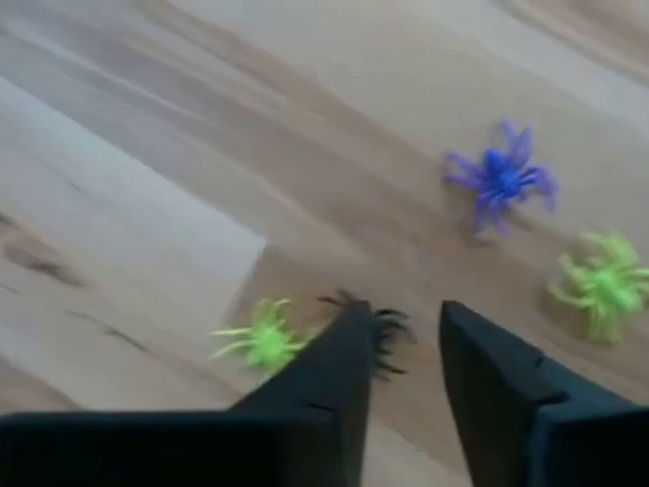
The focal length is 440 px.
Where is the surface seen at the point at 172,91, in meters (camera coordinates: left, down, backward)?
(0.052, -0.052, -0.156)

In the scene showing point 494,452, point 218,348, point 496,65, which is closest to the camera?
point 494,452

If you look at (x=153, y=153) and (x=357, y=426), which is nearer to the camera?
(x=357, y=426)

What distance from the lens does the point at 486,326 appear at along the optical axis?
0.09 metres

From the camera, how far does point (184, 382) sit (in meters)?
0.16

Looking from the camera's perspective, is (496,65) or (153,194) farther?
(153,194)

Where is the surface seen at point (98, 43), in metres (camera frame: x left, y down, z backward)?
(0.079, -0.070, -0.162)

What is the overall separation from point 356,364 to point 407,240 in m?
0.07

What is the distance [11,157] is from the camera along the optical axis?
0.17 meters

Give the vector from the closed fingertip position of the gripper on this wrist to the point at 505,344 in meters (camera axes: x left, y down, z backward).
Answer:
(-0.011, 0.000, 0.031)

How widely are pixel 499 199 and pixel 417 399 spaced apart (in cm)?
7.0

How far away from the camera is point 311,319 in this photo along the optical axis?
149 millimetres

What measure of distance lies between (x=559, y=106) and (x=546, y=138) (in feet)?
0.03

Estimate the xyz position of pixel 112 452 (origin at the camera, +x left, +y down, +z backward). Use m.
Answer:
(0.017, 0.017, -0.037)

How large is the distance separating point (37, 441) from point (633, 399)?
5.98 inches

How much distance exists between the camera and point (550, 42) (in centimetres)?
12.7

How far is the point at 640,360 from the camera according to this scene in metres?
0.12

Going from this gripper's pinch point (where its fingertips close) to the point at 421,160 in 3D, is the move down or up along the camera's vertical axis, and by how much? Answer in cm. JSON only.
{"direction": "up", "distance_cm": 4.5}

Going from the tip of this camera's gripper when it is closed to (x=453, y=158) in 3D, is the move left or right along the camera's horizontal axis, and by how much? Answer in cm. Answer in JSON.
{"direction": "right", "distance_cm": 1.9}

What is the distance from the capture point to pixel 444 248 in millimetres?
138

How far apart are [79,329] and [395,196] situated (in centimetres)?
12.5

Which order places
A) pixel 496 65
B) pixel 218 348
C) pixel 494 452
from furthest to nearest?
1. pixel 218 348
2. pixel 496 65
3. pixel 494 452

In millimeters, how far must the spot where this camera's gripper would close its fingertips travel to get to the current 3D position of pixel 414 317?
34

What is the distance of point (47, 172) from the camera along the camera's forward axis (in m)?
0.17

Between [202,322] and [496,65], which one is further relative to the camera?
[202,322]

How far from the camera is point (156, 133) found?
15.8 centimetres

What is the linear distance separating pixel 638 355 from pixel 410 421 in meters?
0.07
